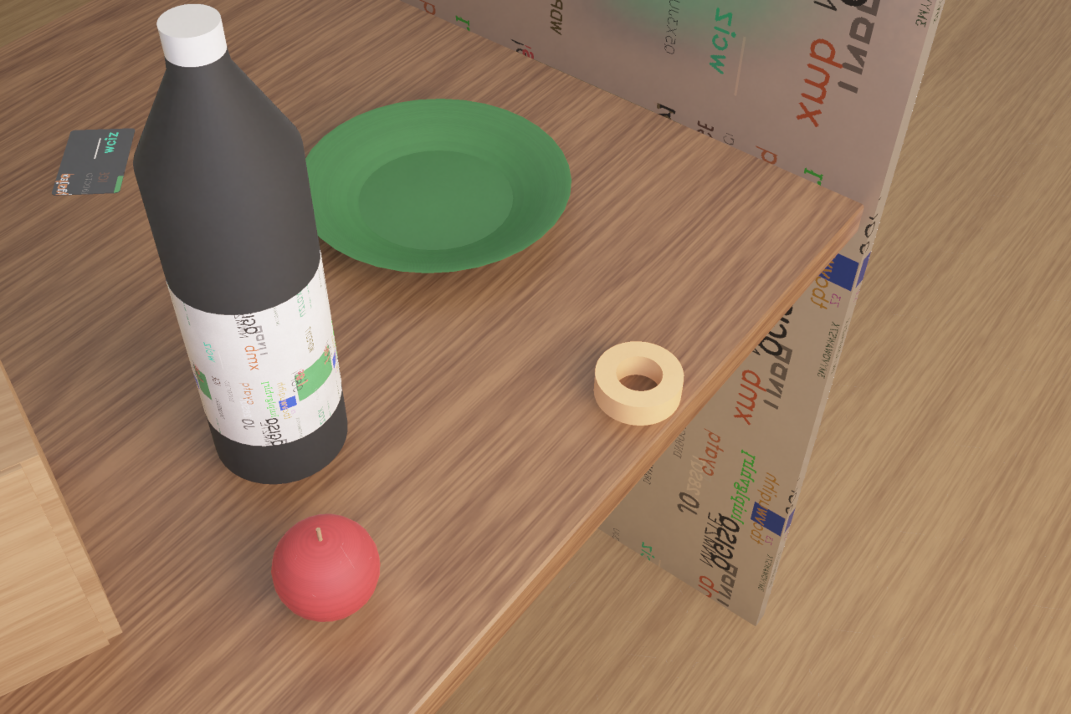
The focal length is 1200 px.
To grasp the roll of tape, what opening width is needed?
Options: 5.9 centimetres | 3.1 centimetres
Answer: 5.9 centimetres
i need the depth for the bottle
Options: 109.6 centimetres | 62.8 centimetres
Answer: 62.8 centimetres
